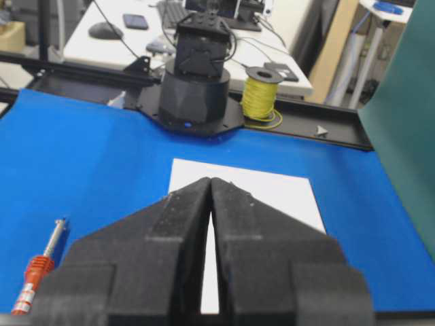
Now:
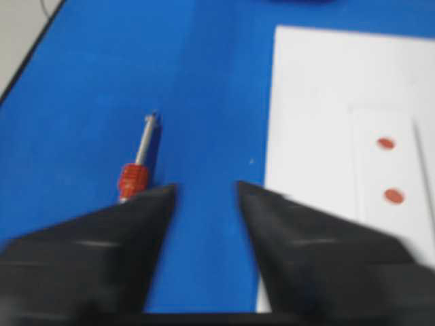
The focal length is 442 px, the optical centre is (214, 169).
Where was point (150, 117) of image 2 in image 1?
[60, 220]
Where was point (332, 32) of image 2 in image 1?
[217, 167]
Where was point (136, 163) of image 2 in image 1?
[43, 256]
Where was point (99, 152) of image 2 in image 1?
[9, 247]
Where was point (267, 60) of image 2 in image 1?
[164, 183]
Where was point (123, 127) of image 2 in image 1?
[34, 228]
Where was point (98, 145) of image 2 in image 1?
[9, 242]
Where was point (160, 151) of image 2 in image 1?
[66, 248]
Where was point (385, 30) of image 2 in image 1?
[257, 168]
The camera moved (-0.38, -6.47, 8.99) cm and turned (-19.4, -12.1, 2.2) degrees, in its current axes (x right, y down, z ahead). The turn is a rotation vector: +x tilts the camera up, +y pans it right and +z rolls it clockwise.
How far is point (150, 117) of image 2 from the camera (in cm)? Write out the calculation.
In image 1: (60, 220)
Lens distortion: small
With the camera's turn undone = (60, 220) rotated by (19.4, 12.1, -2.2) degrees = (157, 73)
Shift in y = 73 − 117 = -44 px
Pixels from centre = 73 − 169 = -96 px
Depth = (focal length × move down − pixels from centre × move ahead) / shift = (442 × (-6.47) − (-96) × 8.99) / (-44) = (-2859.74 − (-863.04)) / (-44) = -1996.7 / (-44) = 45.4 cm
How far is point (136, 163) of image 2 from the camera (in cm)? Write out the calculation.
In image 1: (43, 256)
Lens distortion: small
With the camera's turn undone = (43, 256) rotated by (19.4, 12.1, -2.2) degrees = (146, 108)
Shift in y = 108 − 163 = -55 px
Pixels from centre = 108 − 169 = -61 px
Depth = (focal length × move down − pixels from centre × move ahead) / shift = (442 × (-6.47) − (-61) × 8.99) / (-55) = (-2859.74 − (-548.39)) / (-55) = -2311.35 / (-55) = 42.0 cm
